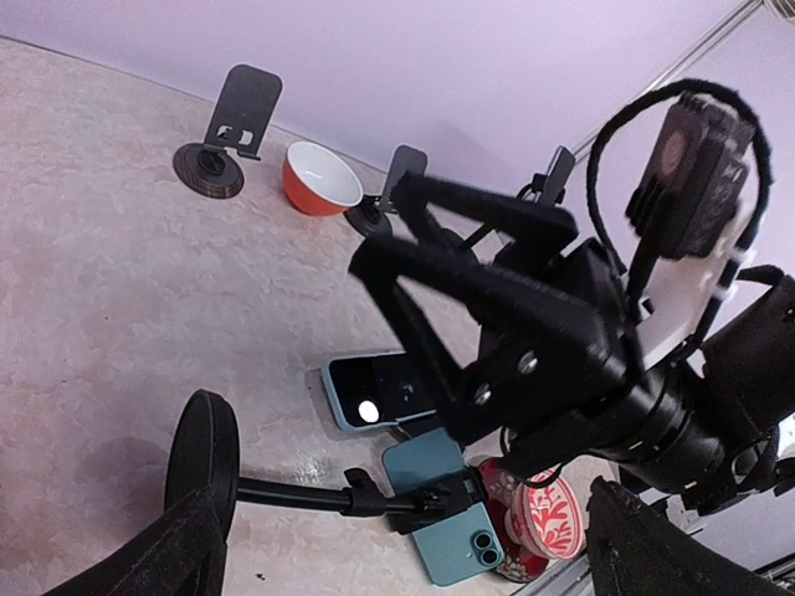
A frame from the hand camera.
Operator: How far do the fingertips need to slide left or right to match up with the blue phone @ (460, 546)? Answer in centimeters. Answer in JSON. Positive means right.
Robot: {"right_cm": 5.5}
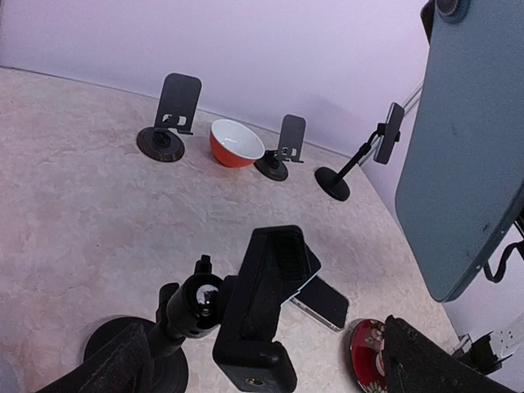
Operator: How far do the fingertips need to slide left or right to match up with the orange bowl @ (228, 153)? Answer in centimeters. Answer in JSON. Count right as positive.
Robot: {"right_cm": -6.2}
